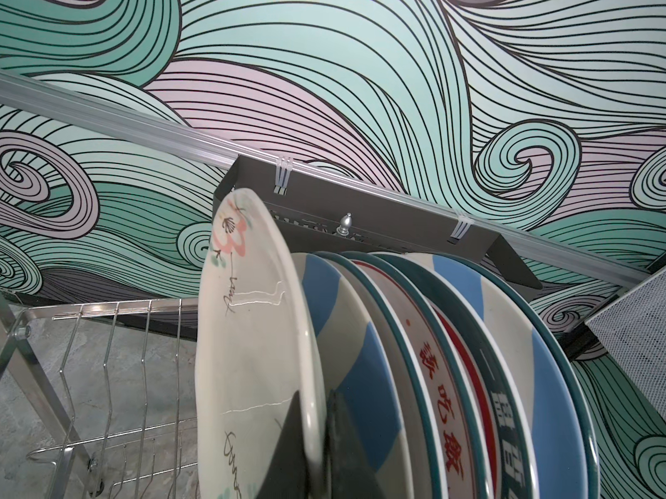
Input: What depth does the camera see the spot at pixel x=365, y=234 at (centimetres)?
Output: about 42.8cm
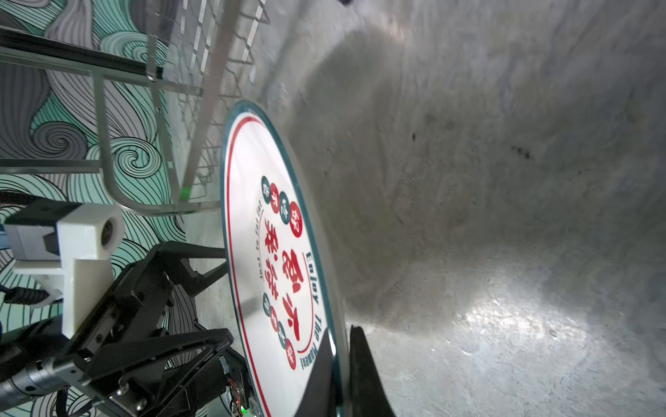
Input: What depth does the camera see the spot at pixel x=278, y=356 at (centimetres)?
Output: about 16.8cm
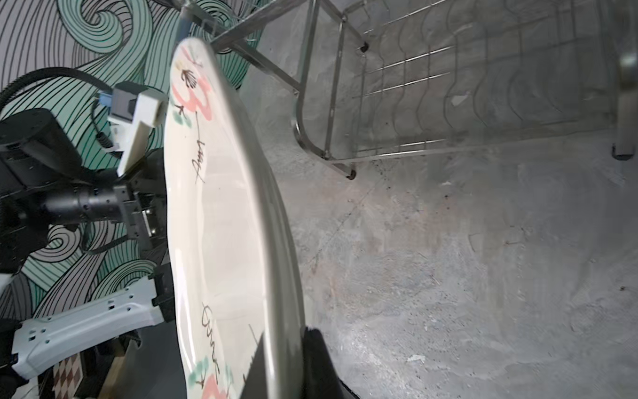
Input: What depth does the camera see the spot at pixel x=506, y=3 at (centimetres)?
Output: about 43.3cm
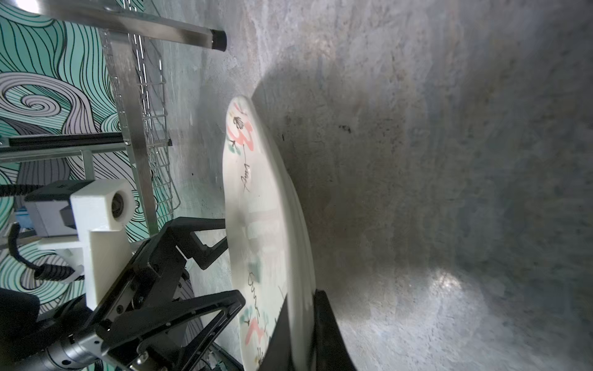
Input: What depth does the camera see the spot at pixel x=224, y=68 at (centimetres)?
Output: about 21.2cm
